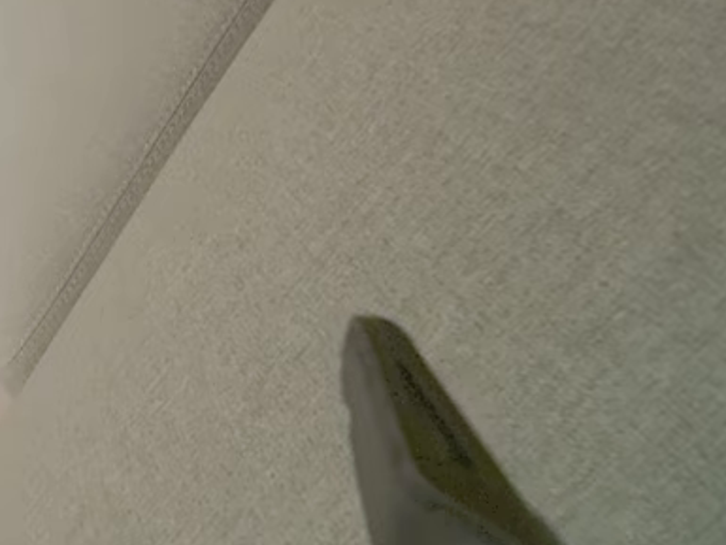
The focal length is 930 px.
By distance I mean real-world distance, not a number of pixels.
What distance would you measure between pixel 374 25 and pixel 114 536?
18.5cm

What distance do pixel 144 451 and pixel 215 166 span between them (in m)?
0.12

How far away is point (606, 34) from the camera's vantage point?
226 mm

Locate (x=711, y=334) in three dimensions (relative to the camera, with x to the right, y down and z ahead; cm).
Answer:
(5.8, 1.1, 17.6)

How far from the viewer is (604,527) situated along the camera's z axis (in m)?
0.17

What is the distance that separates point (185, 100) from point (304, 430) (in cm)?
39.2

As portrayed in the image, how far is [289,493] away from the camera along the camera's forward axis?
0.23 metres

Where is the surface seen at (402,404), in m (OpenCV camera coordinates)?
(0.004, 0.013, 0.095)

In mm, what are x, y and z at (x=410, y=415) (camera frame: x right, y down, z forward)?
(4, 14, 93)

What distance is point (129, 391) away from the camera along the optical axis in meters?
0.32

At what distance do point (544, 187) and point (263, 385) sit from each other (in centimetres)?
9.2

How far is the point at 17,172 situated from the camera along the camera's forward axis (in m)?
0.73

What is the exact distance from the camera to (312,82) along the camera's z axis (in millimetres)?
330

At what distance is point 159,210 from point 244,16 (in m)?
0.22

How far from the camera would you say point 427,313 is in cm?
22.6

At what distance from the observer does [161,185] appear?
41.6 centimetres

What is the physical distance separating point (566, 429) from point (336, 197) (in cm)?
11.4

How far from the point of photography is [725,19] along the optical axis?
0.20 metres
